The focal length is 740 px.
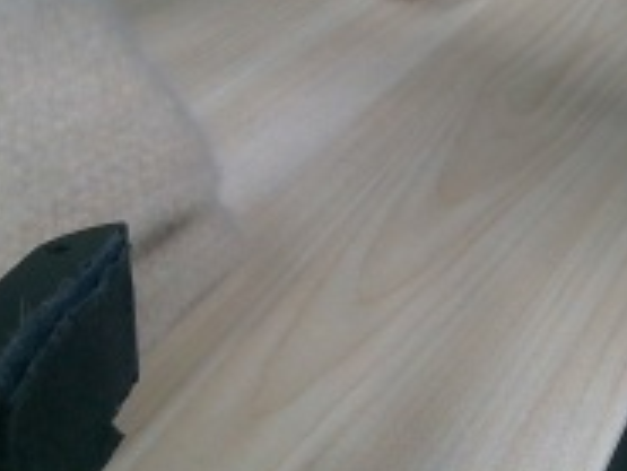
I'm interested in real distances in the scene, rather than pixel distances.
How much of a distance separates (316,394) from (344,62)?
114 mm

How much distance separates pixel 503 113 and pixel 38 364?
19.0cm

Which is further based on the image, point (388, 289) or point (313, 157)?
point (313, 157)

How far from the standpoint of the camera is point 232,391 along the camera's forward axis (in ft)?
0.526

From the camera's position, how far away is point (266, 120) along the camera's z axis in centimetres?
21.1

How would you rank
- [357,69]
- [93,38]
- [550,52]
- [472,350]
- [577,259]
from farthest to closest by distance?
[550,52], [357,69], [577,259], [472,350], [93,38]

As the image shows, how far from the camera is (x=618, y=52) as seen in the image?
264mm

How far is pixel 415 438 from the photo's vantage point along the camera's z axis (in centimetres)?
16.1

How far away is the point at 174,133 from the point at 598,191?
5.12 inches

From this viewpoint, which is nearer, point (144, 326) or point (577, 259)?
point (144, 326)

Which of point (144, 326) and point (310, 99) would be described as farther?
point (310, 99)

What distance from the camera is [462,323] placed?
0.595ft

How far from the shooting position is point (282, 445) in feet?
0.509

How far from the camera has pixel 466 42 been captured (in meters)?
0.251

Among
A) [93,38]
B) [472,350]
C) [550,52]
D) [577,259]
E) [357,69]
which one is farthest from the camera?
[550,52]

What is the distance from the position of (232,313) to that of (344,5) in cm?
12.8

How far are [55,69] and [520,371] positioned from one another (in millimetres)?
123

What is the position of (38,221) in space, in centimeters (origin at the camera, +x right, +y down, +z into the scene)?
(-5.3, -0.3, 14.6)

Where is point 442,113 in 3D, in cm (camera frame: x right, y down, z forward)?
(4.0, -3.8, 22.6)

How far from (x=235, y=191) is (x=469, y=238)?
2.51 inches

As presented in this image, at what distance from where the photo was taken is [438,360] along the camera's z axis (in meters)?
0.174

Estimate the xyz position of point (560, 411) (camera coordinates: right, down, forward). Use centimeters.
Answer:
(5.8, 4.1, 17.1)

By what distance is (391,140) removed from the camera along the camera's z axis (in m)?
0.215
